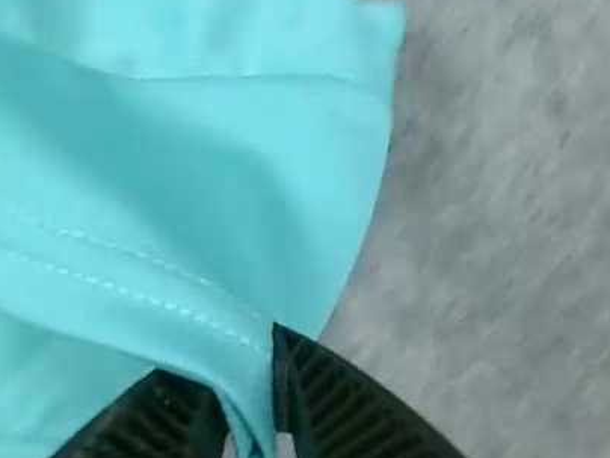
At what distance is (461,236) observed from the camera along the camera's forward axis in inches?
10.50

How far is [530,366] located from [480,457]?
43 mm

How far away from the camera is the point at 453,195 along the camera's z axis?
0.263 meters

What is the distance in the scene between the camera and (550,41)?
263mm

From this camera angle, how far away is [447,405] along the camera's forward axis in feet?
0.911

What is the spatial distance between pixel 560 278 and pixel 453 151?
2.82 inches

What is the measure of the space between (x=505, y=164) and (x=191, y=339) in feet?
0.592

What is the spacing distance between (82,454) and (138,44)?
5.71 inches

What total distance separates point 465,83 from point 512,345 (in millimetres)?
107

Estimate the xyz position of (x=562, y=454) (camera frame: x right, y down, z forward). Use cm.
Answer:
(11.0, 9.6, 29.3)

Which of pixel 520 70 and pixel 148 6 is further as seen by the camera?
pixel 520 70

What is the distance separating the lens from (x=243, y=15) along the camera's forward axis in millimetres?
214

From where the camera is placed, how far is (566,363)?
287 millimetres

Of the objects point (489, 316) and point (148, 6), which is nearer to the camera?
point (148, 6)

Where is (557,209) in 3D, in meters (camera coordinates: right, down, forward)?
(0.101, -0.008, 0.274)

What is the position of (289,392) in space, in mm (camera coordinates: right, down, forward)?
(-3, 28, 115)

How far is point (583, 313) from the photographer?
0.935ft

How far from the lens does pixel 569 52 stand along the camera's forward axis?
0.265 metres

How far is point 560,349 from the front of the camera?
28.5 cm

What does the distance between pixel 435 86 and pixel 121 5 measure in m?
0.115
